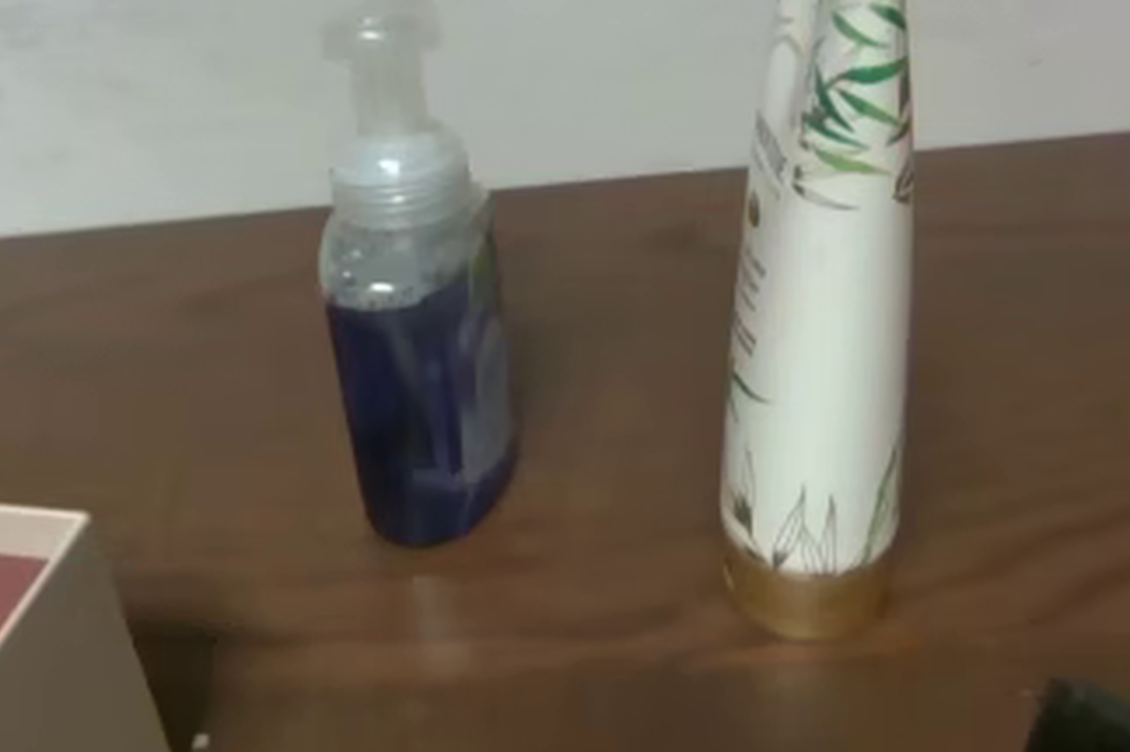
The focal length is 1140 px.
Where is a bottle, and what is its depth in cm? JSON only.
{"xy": [411, 264], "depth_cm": 32.6}
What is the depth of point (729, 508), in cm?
31.5
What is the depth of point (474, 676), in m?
0.323
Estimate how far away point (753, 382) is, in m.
0.290
